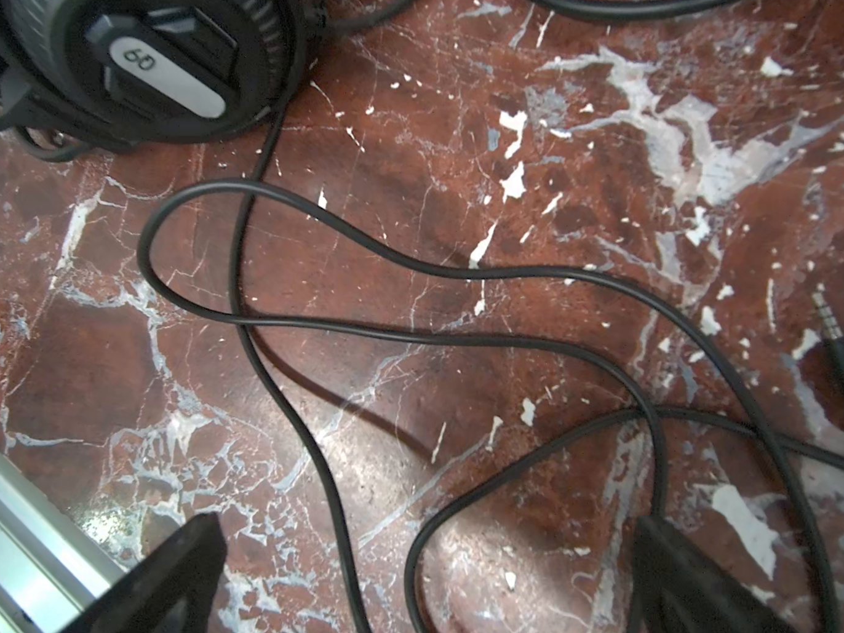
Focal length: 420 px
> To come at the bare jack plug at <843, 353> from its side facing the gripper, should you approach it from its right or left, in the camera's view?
left
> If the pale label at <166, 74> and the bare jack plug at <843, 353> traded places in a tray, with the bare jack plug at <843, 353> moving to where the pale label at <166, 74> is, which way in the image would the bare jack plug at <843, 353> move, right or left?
left
